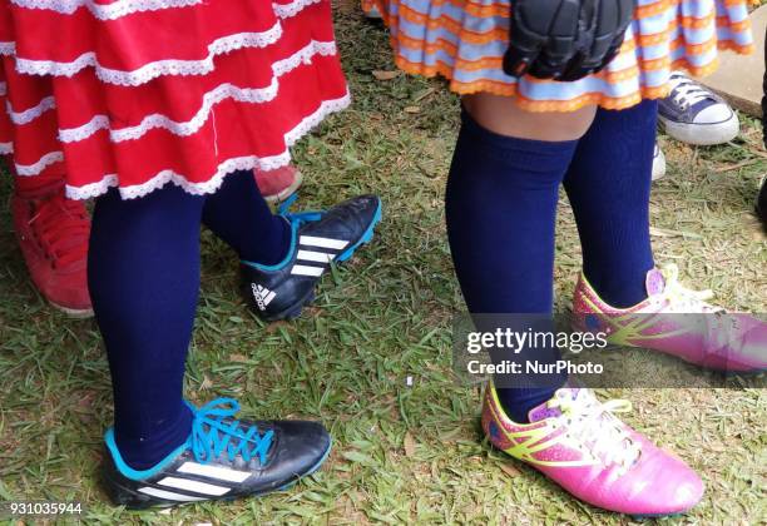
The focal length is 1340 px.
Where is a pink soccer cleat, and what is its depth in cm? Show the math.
Pixel: (595, 455)
Opposite edges: (485, 405), (698, 500)
Apparent span = sqrt((698 - 485)^2 + (500 - 405)^2) = 233 px
Real span ≈ 26.4 cm
Distance from the camera = focal length * real span / apparent span = 1340 * 26.4 / 233 = 151.8 cm
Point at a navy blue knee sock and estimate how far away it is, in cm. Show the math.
Pixel: (505, 232)
Opposite edges: (498, 134), (523, 420)
Apparent span = sqrt((523 - 498)^2 + (420 - 134)^2) = 287 px
Real span ≈ 29.6 cm
Distance from the camera = focal length * real span / apparent span = 1340 * 29.6 / 287 = 138.2 cm
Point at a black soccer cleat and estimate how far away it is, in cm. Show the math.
Pixel: (218, 461)
Opposite edges: (103, 481), (328, 438)
Apparent span = sqrt((328 - 103)^2 + (481 - 438)^2) = 229 px
Real span ≈ 25.8 cm
Distance from the camera = focal length * real span / apparent span = 1340 * 25.8 / 229 = 151.0 cm
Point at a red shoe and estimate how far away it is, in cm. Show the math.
Pixel: (55, 248)
Opposite edges: (39, 195), (77, 317)
Apparent span = sqrt((77 - 39)^2 + (317 - 195)^2) = 128 px
Real span ≈ 16.7 cm
Distance from the camera = focal length * real span / apparent span = 1340 * 16.7 / 128 = 174.8 cm
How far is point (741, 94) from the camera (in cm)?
216.8
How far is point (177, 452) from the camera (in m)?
1.469
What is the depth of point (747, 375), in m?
1.672
